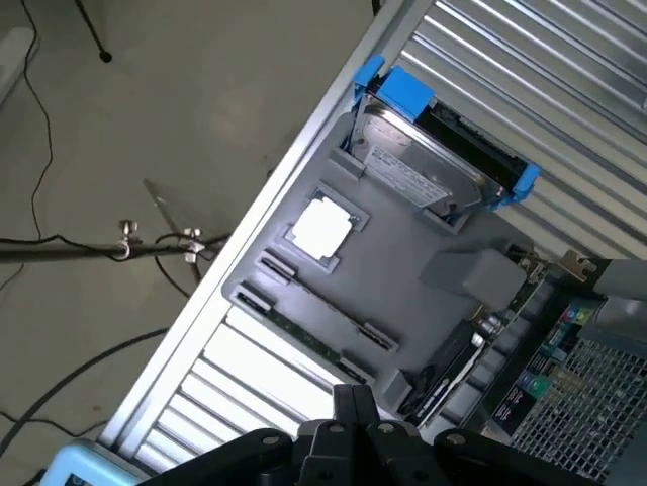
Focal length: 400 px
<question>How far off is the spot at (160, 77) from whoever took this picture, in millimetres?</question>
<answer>approx. 1220 mm</answer>
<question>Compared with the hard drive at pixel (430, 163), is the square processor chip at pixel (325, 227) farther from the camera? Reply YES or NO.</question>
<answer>YES</answer>
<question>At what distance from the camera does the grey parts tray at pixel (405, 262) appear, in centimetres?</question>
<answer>approx. 36.5 cm</answer>
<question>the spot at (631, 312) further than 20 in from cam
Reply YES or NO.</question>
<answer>NO</answer>
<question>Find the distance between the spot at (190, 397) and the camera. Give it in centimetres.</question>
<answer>approx. 37.5 cm</answer>
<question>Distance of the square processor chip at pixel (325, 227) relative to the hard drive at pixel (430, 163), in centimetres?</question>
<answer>approx. 13.1 cm</answer>
